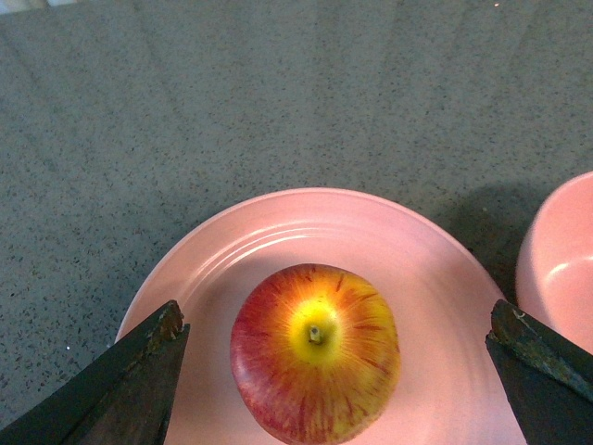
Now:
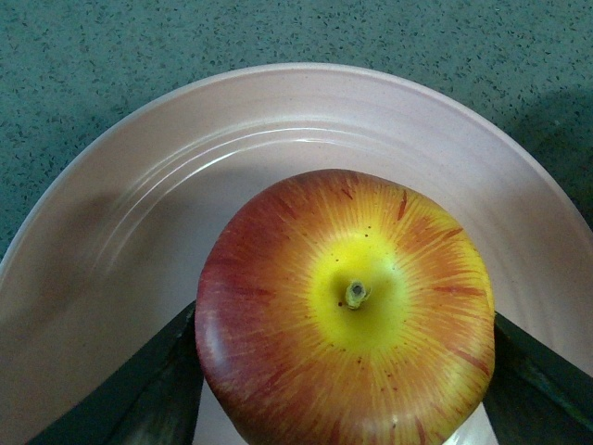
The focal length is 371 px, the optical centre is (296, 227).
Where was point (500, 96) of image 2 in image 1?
[442, 193]
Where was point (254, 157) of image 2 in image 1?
[271, 250]
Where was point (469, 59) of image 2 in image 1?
[418, 169]
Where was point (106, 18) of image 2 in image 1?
[168, 161]
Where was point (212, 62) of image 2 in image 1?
[240, 185]
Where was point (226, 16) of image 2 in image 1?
[248, 153]
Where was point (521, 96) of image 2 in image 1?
[457, 192]
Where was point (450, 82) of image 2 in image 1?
[406, 186]
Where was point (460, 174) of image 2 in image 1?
[410, 252]
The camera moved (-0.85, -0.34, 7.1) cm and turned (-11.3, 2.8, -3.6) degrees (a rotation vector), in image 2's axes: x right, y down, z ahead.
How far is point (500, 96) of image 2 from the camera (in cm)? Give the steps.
Match in image 1: (442, 193)
Lens distortion: small
With the camera's turn undone = (442, 193) rotated by (11.3, -2.8, 3.6) degrees = (430, 127)
Shift in x = 430 − 500 = -70 px
Pixels from centre = 430 − 296 = 134 px
Depth = (focal length × move right − pixels from centre × move ahead) / shift = (371 × (-0.85) − 134 × 7.1) / (-70) = (-315.35 − 951.4) / (-70) = -1266.75 / (-70) = 18.1 cm
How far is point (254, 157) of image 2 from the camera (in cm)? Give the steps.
Match in image 1: (271, 250)
Lens distortion: small
With the camera's turn undone = (271, 250) rotated by (11.3, -2.8, 3.6) degrees = (253, 174)
Shift in y = 174 − 157 = 17 px
Pixels from centre = 174 − 227 = -53 px
Depth = (focal length × move down − pixels from centre × move ahead) / shift = (371 × (-0.34) − (-53) × 7.1) / 17 = (-126.14 − (-376.3)) / 17 = 250.16 / 17 = 14.7 cm
